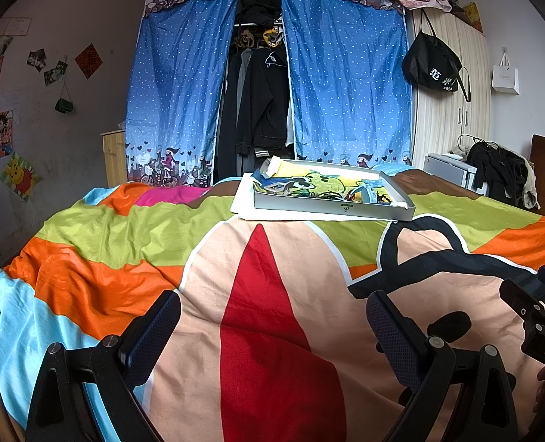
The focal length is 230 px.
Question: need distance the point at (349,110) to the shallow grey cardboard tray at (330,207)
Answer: 85.5 cm

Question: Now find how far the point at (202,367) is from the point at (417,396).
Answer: 22.0 cm

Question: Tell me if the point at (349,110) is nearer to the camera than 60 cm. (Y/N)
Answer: N

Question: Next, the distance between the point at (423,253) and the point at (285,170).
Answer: 42.3 cm

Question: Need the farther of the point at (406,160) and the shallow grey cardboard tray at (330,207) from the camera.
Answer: the point at (406,160)

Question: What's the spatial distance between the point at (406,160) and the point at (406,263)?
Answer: 93.4 cm

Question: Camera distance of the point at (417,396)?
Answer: 4.0 cm

